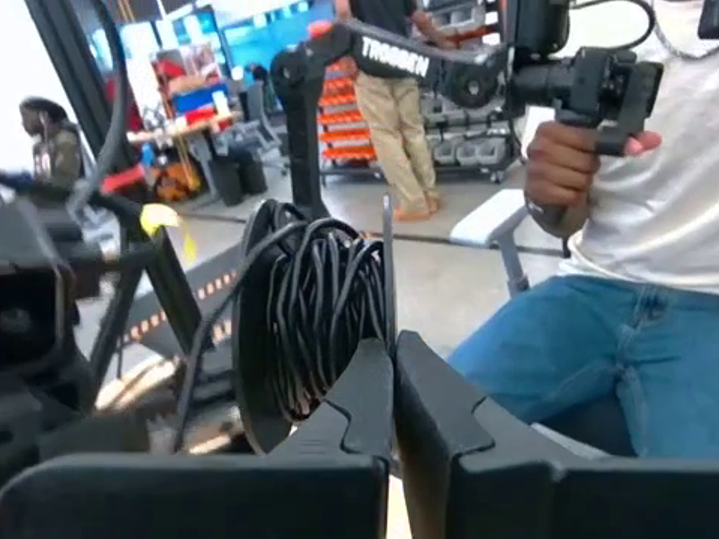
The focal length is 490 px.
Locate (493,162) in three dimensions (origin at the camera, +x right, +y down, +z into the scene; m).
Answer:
(0.938, -0.750, 3.451)

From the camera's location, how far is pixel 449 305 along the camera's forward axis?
2.246 metres

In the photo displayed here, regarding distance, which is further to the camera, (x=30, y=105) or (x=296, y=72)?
(x=30, y=105)

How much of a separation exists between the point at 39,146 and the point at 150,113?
6.570 ft

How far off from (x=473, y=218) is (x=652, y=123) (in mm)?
406

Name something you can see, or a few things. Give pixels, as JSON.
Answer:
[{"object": "cord", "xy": [311, 305]}]

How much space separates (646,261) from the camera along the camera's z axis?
2.614 feet

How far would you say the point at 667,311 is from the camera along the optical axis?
2.559 ft

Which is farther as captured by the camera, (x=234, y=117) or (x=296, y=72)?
(x=234, y=117)

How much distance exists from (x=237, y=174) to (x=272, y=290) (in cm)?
485.3

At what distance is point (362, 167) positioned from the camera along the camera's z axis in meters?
4.184

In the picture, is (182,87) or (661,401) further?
(182,87)

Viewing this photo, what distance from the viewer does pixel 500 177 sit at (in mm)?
3499

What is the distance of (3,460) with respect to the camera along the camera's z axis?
0.136 m

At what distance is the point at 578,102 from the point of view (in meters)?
0.469

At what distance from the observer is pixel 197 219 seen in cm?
453.9

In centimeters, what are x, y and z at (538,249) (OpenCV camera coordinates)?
(90.9, -9.9, 249.9)

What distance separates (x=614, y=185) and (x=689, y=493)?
857 mm
